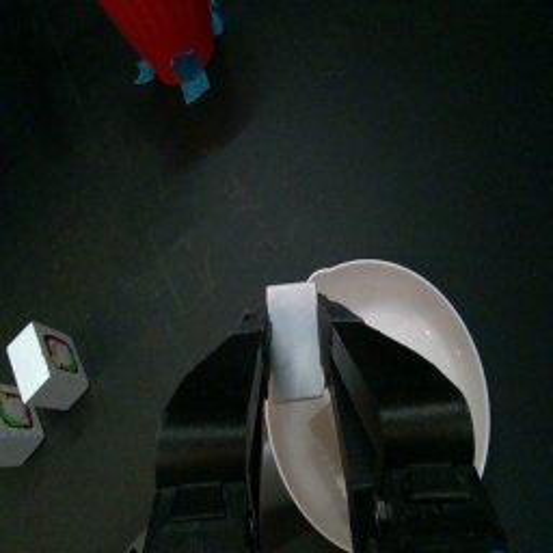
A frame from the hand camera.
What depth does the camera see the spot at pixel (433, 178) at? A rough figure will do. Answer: The range from the camera to the spot at pixel (433, 178) is 24 cm.
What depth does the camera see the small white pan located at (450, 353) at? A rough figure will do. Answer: The range from the camera to the small white pan located at (450, 353) is 20 cm.
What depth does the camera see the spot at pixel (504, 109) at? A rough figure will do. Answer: The range from the camera to the spot at pixel (504, 109) is 25 cm.
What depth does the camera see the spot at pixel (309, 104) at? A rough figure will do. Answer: The range from the camera to the spot at pixel (309, 104) is 28 cm.
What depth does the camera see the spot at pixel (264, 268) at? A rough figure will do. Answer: The range from the camera to the spot at pixel (264, 268) is 24 cm.
